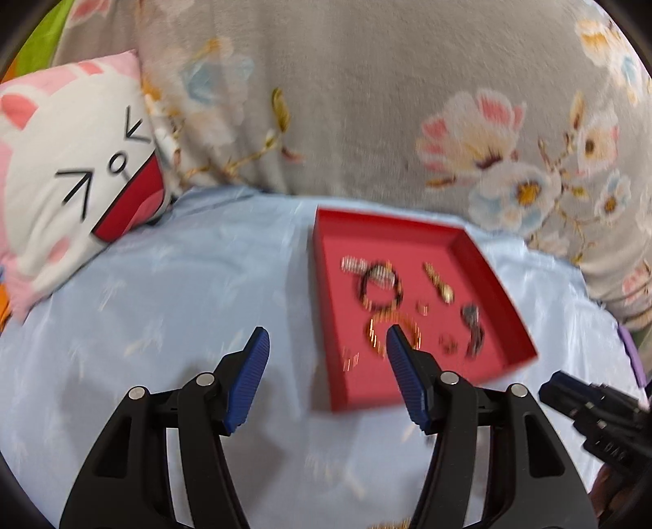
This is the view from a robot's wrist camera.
the grey floral blanket at [367, 102] camera depth	12 in
the point at [327, 102] or the point at [153, 350] farther away	the point at [327, 102]
the point at [375, 264] observed depth	12 in
the point at [297, 219] or the point at [263, 437] farther away	the point at [297, 219]
distance from camera to the point at [193, 186]	16 in
